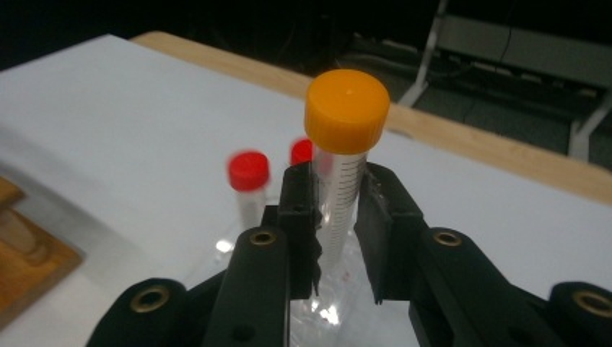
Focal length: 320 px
<question>Of the orange cap at (337, 109) and the red cap at (247, 166), is the red cap at (247, 166) the one that isn't nearer the camera?</question>
<answer>yes</answer>
<question>If a robot cleared objects in order of distance from the camera, nearest first, would the orange cap at (337, 109) be cleared before the red cap at (247, 166)?</question>
<answer>yes</answer>
